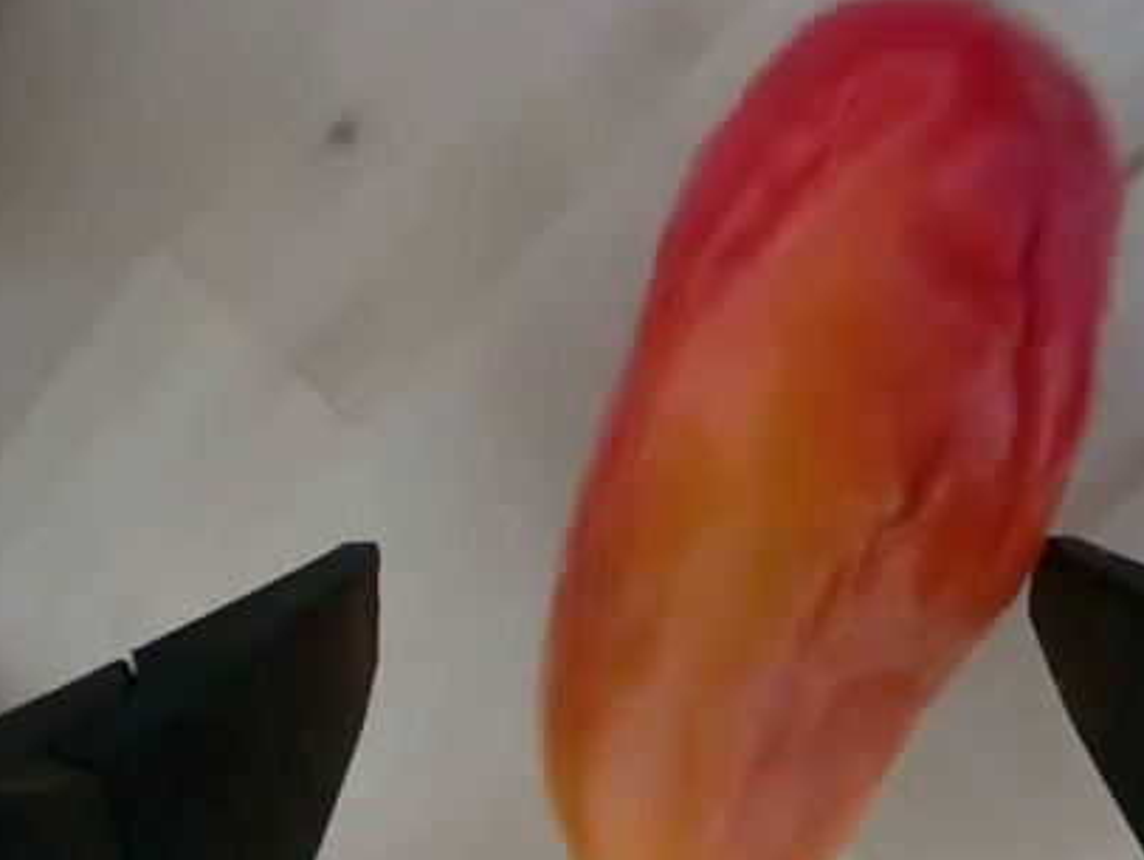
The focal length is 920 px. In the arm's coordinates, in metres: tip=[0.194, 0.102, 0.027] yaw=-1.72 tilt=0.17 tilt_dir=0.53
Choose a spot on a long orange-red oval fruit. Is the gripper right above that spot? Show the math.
Long orange-red oval fruit: pixel (846, 418)
Spot straight below the gripper: (702, 571)
Gap right in the picture ≈ 0.014 m
Gap up in the picture ≈ 0.021 m
Picture right, in the arm's axes = (cos(yaw), sin(yaw)) = (cos(-1.72), sin(-1.72)) = (-0.149, -0.989)
Picture up, in the arm's axes = (-sin(yaw), cos(yaw)) = (0.989, -0.149)
Move = gap right × picture right + gap up × picture up = 0.014 × (-0.149, -0.989) + 0.021 × (0.989, -0.149) = (0.019, -0.017) m
Target = tip + move = (0.194, 0.102) + (0.019, -0.017) = (0.213, 0.085) m
Length of the move = √(0.019² + (-0.017)²) = 0.025 m
Lined up (within 0.02 m)? 0.025 ≥ 0.02, so no
